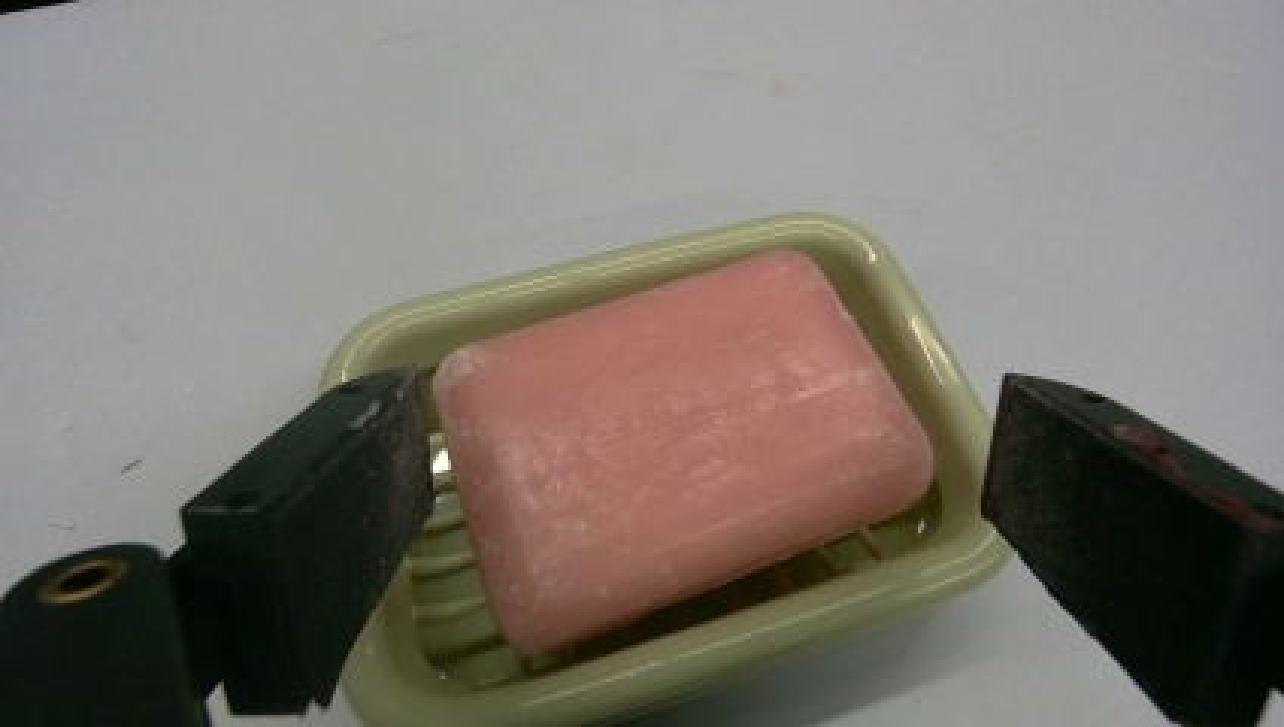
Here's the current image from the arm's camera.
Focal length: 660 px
[request] Determine the vector, in millimeters, from the camera's origin to the pink soap bar, with components along x right, y down, z forward.
[reply] [7, 11, 108]
